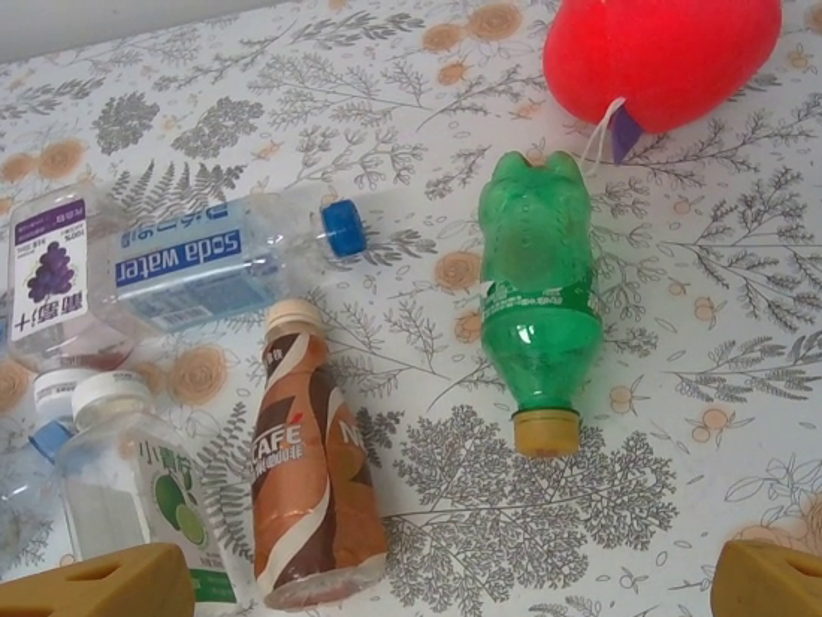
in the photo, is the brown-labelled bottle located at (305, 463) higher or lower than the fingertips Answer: The brown-labelled bottle located at (305, 463) is higher in the photo.
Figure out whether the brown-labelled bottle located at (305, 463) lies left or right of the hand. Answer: left
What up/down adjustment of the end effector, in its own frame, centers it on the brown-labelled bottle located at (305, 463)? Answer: The gripper's vertical error to the brown-labelled bottle located at (305, 463), expressed in its own frame, is 3.6 inches down.
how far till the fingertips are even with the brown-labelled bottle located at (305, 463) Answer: The brown-labelled bottle located at (305, 463): 6.0 inches.
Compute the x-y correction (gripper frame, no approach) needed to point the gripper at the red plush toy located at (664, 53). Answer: Shift it 4.3 inches to the right and 3.1 inches up.
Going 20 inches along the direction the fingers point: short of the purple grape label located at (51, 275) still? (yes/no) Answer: No.
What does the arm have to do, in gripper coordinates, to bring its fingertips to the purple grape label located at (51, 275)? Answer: The fingertips will meet the purple grape label located at (51, 275) after a gripper-frame move of 9.9 inches to the left, 1.8 inches down and 11.2 inches forward.
